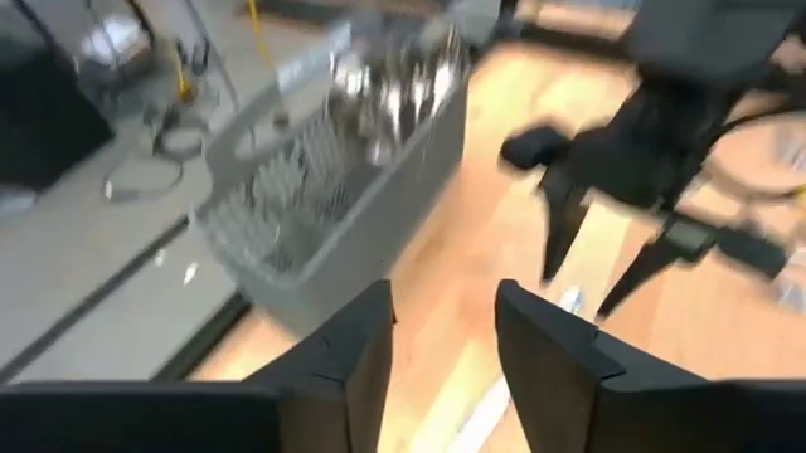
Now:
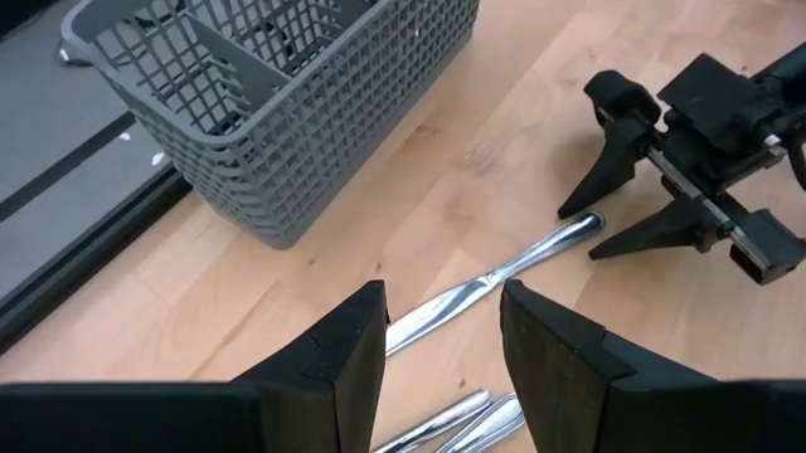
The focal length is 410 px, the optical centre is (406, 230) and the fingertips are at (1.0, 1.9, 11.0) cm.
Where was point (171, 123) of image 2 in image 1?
[259, 274]
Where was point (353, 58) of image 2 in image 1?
[379, 204]
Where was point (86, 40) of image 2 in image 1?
[201, 218]
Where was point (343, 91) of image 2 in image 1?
[373, 226]
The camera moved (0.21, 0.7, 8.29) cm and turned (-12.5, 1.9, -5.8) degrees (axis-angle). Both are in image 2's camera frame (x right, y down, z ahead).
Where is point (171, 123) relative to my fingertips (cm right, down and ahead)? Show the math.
Same point in image 1: (259, 274)
Lens distortion: small
With the camera's turn undone = (259, 274) rotated by (12.5, -1.9, 5.8) degrees = (244, 168)
Shift in x = 244 − 171 = 73 px
Pixels from centre = 244 − 406 = -162 px
Depth = (focal length × move right − pixels from centre × move ahead) / shift = (410 × 0.21 − (-162) × 8.29) / 73 = (86.1 − (-1342.98)) / 73 = 1429.08 / 73 = 19.6 cm
Right of the camera ≈ -11.4 cm
Down from the camera ≈ -5.2 cm
From the fingertips = (right, down, depth) − fingertips = (-11.4, -5.2, 19.6) − (1.0, 1.9, 11.0) = (-12.4, -7.1, 8.6) cm
Between the fingers? no
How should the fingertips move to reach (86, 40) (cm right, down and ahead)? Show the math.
Same point in image 1: (201, 218)
Lens distortion: small
With the camera's turn undone = (201, 218) rotated by (12.5, -1.9, 5.8) degrees = (183, 103)
Shift in x = 183 − 86 = 97 px
Pixels from centre = 183 − 406 = -223 px
Depth = (focal length × move right − pixels from centre × move ahead) / shift = (410 × 0.21 − (-223) × 8.29) / 97 = (86.1 − (-1848.67)) / 97 = 1934.77 / 97 = 19.9 cm
Right of the camera ≈ -15.8 cm
Down from the camera ≈ -9.4 cm
From the fingertips = (right, down, depth) − fingertips = (-15.8, -9.4, 19.9) − (1.0, 1.9, 11.0) = (-16.8, -11.3, 8.9) cm
Between the fingers? no
